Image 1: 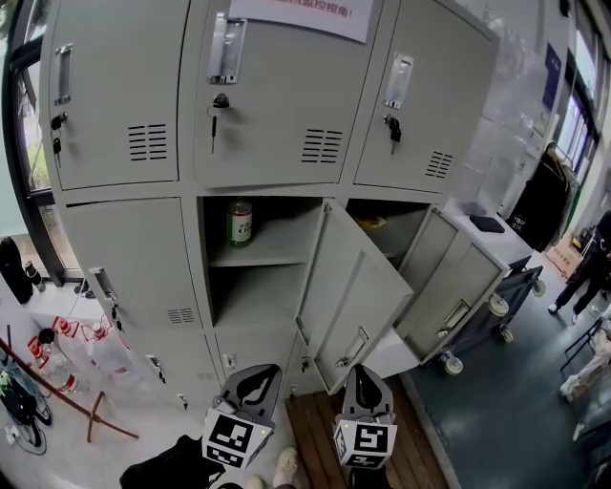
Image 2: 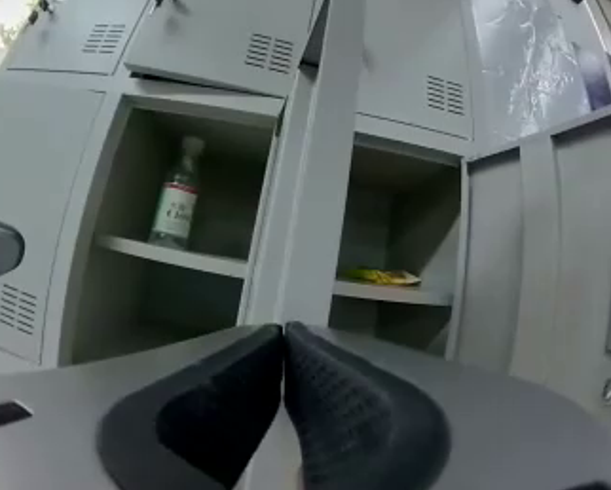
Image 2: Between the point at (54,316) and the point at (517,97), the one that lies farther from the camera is the point at (517,97).
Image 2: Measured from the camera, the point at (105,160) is 0.35 meters away.
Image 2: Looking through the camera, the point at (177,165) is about 0.47 meters away.
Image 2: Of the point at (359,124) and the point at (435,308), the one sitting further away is the point at (435,308).
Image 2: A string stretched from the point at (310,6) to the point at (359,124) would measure 0.24 meters.
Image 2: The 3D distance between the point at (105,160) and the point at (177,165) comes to 0.14 meters.
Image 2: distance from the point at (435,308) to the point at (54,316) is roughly 0.61 meters
